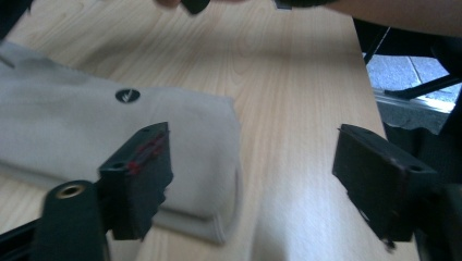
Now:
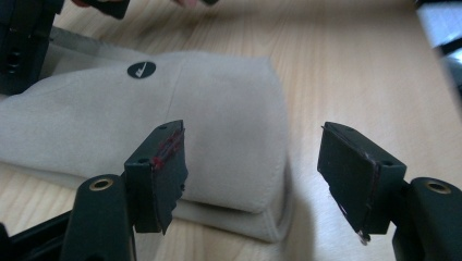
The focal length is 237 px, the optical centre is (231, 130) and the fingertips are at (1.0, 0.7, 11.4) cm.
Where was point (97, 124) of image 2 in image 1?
[85, 137]
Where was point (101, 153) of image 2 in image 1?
[85, 161]
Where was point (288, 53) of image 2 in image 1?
[255, 92]
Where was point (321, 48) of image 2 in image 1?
[284, 89]
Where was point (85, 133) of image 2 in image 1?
[73, 142]
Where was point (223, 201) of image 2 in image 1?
[180, 207]
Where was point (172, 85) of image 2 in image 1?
[152, 111]
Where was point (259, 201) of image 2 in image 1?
[210, 208]
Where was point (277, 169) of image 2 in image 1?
[227, 184]
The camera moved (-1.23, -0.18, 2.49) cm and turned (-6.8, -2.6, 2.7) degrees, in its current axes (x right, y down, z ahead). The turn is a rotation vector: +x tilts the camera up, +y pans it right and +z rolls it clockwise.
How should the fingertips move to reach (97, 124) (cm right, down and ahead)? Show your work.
Match in image 1: (85, 137)
Lens distortion: small
With the camera's turn undone = (85, 137) rotated by (6.8, 2.6, -2.7) degrees = (99, 115)
Shift in y = 115 - 124 = -9 px, too small to triangulate
Depth by eye: about 11.6 cm
Right of the camera = (x - centre x) * depth / focal length = (97 - 231) * 11.6 / 237 = -6.6 cm
Down from the camera = (y - centre y) * depth / focal length = (124 - 130) * 11.6 / 237 = -0.3 cm
From the fingertips = (right, down, depth) - fingertips = (-6.6, -0.3, 11.6) - (1.0, 0.7, 11.4) = (-7.6, -1.0, 0.2) cm
Between the fingers? no
